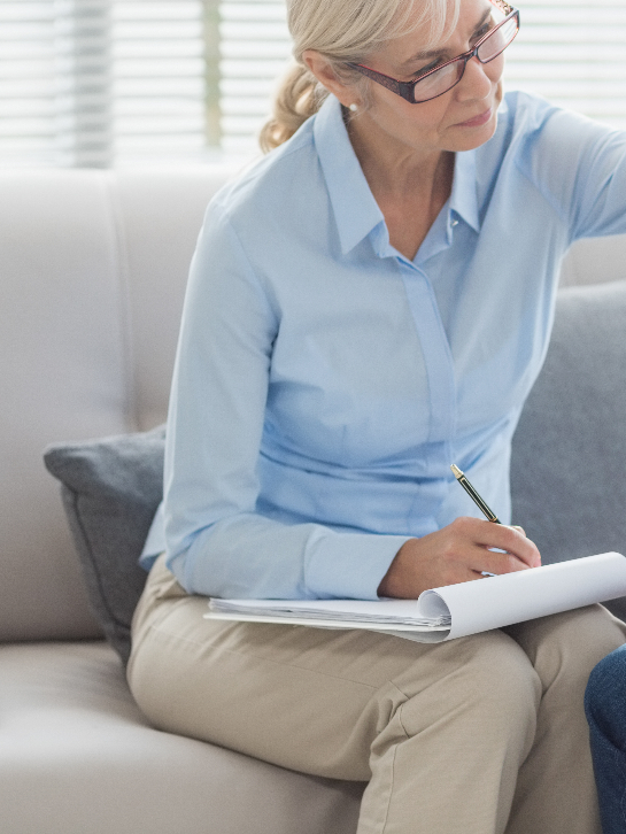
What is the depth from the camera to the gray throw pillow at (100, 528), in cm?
309.2
